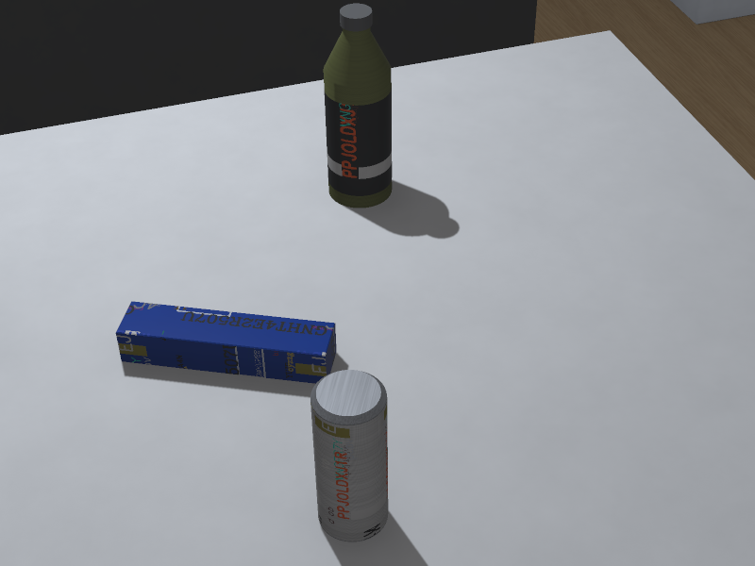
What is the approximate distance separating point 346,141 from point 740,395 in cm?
43.6

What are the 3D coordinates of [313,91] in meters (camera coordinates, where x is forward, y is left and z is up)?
(1.398, 0.073, 0.220)

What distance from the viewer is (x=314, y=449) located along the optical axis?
33.94 inches

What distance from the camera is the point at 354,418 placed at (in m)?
0.82

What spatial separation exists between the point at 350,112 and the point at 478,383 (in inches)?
11.69

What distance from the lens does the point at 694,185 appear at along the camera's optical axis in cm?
124.9

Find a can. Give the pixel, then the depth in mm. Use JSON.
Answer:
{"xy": [350, 454], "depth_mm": 839}

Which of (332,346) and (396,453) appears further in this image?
(332,346)

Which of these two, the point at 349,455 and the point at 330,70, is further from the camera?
the point at 330,70

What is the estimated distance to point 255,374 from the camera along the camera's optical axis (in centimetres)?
103.9

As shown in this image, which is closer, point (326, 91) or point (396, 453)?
point (396, 453)

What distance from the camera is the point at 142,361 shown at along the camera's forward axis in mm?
1053

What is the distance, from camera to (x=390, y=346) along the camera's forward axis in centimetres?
106.9

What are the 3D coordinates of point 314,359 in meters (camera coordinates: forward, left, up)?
(1.015, 0.052, -0.064)

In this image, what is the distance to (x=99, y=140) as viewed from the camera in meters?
1.33

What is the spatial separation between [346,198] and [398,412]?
0.957 ft

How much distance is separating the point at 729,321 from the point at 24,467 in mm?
619

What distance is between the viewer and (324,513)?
89.5 centimetres
